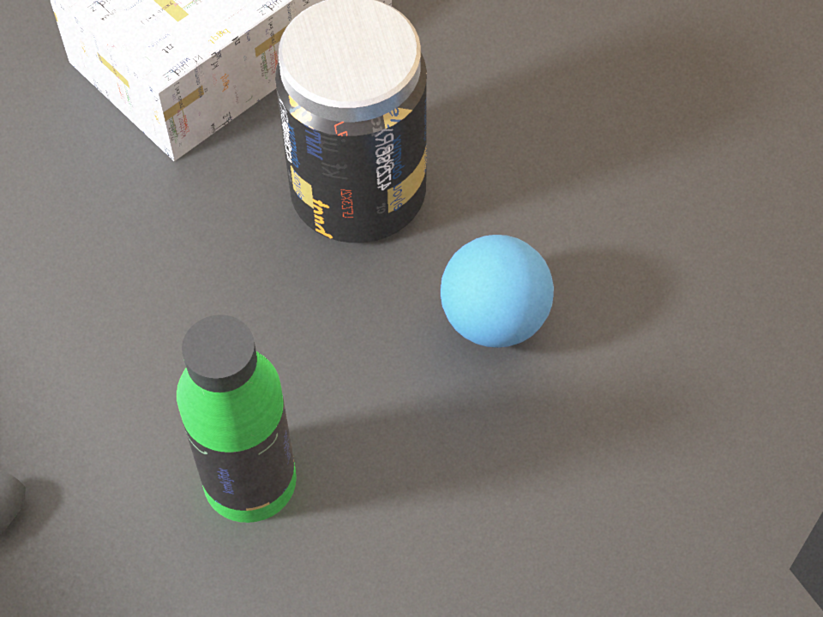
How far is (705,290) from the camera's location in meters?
0.807

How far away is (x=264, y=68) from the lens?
85.3cm

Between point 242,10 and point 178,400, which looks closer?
point 178,400

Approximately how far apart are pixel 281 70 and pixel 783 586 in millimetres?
341

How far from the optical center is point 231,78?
836mm

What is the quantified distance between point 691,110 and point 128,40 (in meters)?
0.313

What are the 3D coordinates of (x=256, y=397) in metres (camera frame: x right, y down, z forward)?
(-0.066, 0.038, 0.655)

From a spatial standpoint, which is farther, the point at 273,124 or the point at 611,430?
the point at 273,124

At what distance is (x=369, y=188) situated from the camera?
77.3cm

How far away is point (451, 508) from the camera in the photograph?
2.447 feet

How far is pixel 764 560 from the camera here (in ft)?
2.401

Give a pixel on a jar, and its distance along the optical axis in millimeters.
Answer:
[353,118], 727 millimeters

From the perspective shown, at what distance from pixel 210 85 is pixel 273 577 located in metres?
0.269

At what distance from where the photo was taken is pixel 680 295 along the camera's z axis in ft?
2.643

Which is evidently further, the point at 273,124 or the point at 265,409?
the point at 273,124

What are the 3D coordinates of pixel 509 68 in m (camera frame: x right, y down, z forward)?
(0.056, -0.137, 0.882)

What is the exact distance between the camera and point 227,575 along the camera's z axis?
73.0 cm

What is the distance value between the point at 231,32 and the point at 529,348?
0.230 m

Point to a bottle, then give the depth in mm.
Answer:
(235, 421), 655 mm
